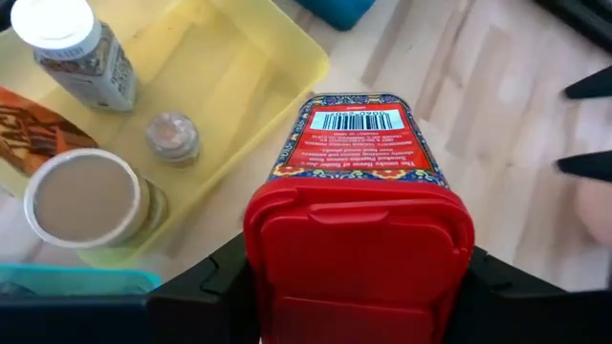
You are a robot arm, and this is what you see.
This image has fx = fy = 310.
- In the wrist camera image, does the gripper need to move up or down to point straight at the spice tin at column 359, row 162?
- Up
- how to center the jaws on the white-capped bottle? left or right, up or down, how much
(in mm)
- 161 millimeters to the left, 63 millimeters up
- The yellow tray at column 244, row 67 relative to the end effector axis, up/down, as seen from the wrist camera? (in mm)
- 51 millimeters up
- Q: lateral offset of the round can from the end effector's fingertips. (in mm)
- 138 millimeters to the left
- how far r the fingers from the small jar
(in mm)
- About 187 millimeters
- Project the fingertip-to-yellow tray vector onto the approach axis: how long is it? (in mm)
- About 260 millimeters
